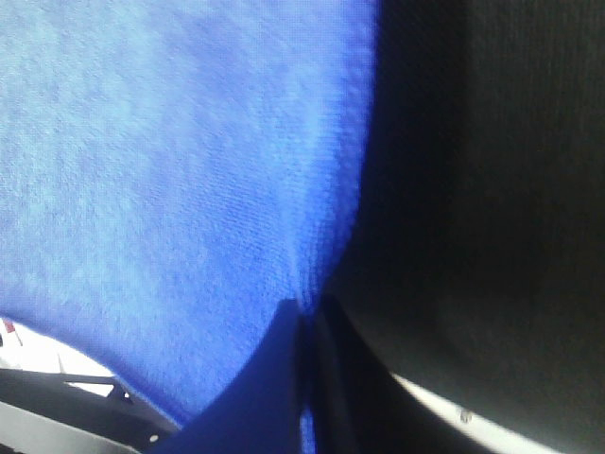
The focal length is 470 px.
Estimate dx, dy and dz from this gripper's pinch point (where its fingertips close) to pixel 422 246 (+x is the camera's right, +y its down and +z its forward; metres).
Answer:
(0.037, -0.020, 0.026)

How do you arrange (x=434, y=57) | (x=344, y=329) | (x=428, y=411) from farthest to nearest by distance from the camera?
(x=434, y=57) → (x=344, y=329) → (x=428, y=411)

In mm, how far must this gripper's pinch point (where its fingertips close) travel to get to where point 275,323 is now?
21

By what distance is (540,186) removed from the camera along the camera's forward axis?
0.123 meters

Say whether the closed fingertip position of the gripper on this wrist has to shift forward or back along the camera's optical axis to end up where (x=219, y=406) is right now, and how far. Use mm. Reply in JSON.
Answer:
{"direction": "back", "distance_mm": 47}

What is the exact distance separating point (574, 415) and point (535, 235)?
59mm

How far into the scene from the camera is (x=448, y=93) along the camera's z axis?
12.7 centimetres

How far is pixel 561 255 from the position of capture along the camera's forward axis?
0.416 feet

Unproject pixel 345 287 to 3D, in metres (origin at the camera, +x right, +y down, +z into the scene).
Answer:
(0.015, 0.027, 0.168)

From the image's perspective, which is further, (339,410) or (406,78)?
(406,78)

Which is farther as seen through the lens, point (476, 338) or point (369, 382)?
point (476, 338)

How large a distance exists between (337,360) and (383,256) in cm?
7.4

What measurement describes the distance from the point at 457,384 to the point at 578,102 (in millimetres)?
97

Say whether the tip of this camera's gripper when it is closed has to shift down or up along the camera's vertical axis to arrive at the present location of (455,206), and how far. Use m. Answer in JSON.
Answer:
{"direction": "up", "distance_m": 0.032}

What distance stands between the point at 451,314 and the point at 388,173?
0.049m

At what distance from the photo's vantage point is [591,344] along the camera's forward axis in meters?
0.131

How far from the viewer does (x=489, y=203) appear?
0.132m

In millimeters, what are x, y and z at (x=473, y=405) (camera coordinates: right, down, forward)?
(57, 65, 159)

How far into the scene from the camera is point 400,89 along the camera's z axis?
0.434 ft

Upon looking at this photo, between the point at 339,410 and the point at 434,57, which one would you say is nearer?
the point at 339,410

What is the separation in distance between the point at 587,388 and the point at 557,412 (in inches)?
0.55

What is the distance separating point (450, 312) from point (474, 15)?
87mm

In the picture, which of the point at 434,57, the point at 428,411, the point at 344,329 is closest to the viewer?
the point at 428,411

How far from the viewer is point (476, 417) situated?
0.161 m

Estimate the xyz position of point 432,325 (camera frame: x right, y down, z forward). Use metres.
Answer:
(0.043, 0.038, 0.156)

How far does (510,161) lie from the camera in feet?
0.409

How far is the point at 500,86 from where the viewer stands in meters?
0.119
